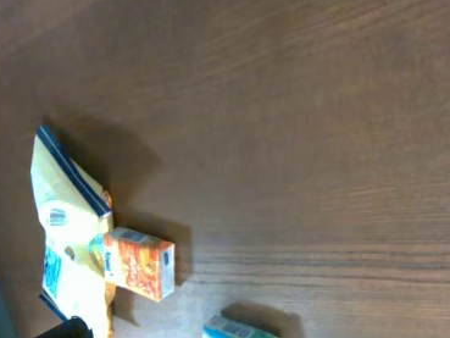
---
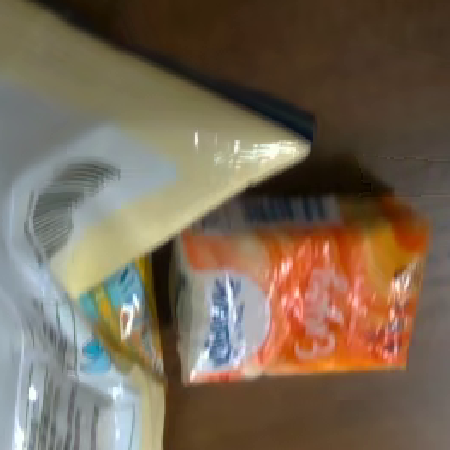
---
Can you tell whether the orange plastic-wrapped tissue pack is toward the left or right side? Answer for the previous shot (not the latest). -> left
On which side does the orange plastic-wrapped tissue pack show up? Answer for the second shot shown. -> right
